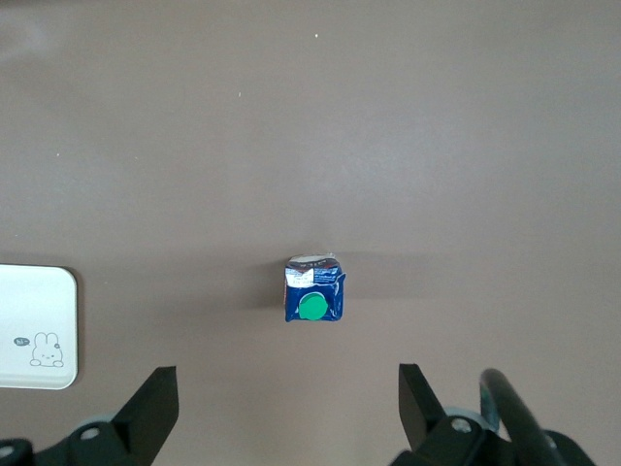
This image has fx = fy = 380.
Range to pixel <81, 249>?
0.641 metres
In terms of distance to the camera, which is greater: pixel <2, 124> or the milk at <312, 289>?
pixel <2, 124>
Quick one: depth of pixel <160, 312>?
0.647 metres
